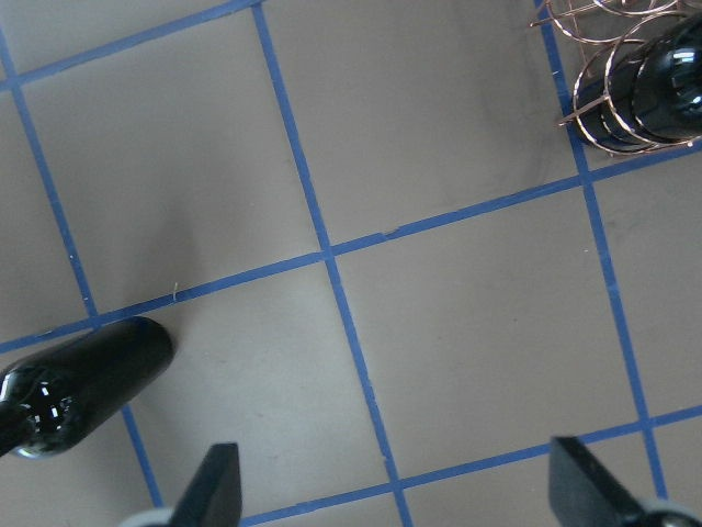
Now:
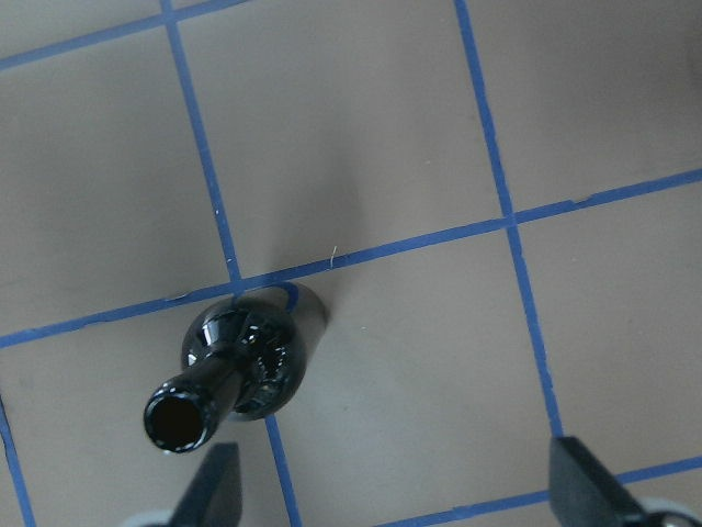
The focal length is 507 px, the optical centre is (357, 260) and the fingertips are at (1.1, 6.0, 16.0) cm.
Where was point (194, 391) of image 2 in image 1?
out of view
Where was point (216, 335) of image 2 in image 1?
[9, 390]
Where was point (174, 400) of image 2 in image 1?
out of view
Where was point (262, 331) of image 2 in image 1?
[52, 385]
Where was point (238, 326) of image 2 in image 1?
[30, 382]
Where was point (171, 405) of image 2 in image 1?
out of view
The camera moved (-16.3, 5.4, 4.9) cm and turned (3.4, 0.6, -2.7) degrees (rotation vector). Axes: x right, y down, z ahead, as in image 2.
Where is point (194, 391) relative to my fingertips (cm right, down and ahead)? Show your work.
Match in image 1: out of view, so can't triangulate
Depth by eye ≈ 20.0 cm
Right of the camera = (x - centre x) · depth / focal length = (194 - 357) · 20.0 / 507 = -6.4 cm
Down from the camera = (y - centre y) · depth / focal length = (391 - 260) · 20.0 / 507 = 5.2 cm
Offset = (right, down, depth) - fingertips = (-6.4, 5.2, 20.0) - (1.1, 6.0, 16.0) = (-7.5, -0.8, 4.0) cm
Between the fingers? no
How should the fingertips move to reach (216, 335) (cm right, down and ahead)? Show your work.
Match in image 1: (9, 390)
Lens distortion: small
Corrected for the turn = (9, 390) rotated by (-3.4, -0.6, 2.7) degrees = (-11, 406)
Shift in x = -11 - 216 = -227 px
Pixels from centre = -11 - 357 = -368 px
Depth = (focal length · move right - pixels from centre · move ahead) / shift = (507 · (-16.3) - (-368) · 4.9) / (-227) = (-8264.1 - (-1803.2)) / (-227) = -6460.9 / (-227) = 28.5 cm
Right of the camera = (x - centre x) · depth / focal length = (216 - 357) · 28.5 / 507 = -7.9 cm
Down from the camera = (y - centre y) · depth / focal length = (335 - 260) · 28.5 / 507 = 4.2 cm
Offset = (right, down, depth) - fingertips = (-7.9, 4.2, 28.5) - (1.1, 6.0, 16.0) = (-9.0, -1.8, 12.5) cm
Between the fingers? no
